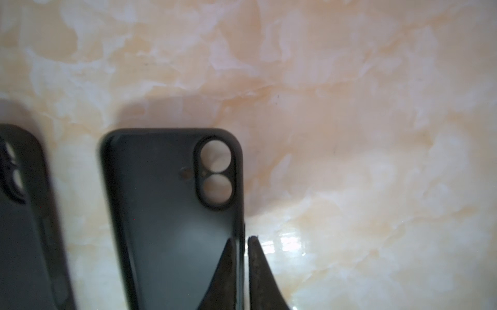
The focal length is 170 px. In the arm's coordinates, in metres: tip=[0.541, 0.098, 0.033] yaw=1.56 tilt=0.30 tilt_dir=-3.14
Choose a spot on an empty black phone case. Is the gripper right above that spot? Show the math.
Empty black phone case: at (166, 214)
Spot straight below the gripper: (239, 230)
Gap right in the image ≈ -0.044 m
Gap up in the image ≈ 0.010 m
Image right, in the arm's axes = (cos(yaw), sin(yaw)) = (cos(1.56), sin(1.56)) = (0.011, 1.000)
Image up, in the arm's axes = (-sin(yaw), cos(yaw)) = (-1.000, 0.011)
Move = gap right · image right + gap up · image up = -0.044 · (0.011, 1.000) + 0.010 · (-1.000, 0.011) = (-0.010, -0.044) m
Target = tip + move = (0.541, 0.098) + (-0.010, -0.044) = (0.531, 0.054) m
Length of the move = √((-0.010)² + (-0.044)²) = 0.045 m
Lined up (within 0.02 m)? 0.045 ≥ 0.02, so no
